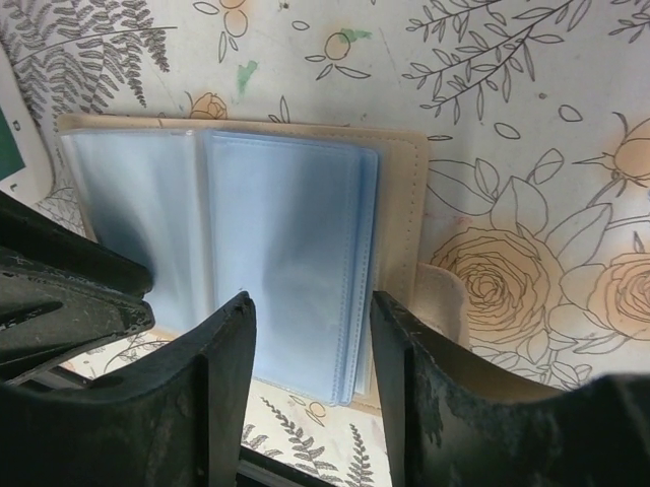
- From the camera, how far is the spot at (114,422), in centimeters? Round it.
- The camera is 5 centimeters from the spot at (114,422).
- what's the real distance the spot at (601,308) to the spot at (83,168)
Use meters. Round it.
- Close to 0.20 meters.
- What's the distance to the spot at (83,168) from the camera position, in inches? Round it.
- The camera is 8 inches from the spot at (83,168).
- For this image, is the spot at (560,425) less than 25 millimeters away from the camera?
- No.
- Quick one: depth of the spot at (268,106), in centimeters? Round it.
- Close to 15 centimeters.
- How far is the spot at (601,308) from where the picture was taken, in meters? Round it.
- Its depth is about 0.13 meters.
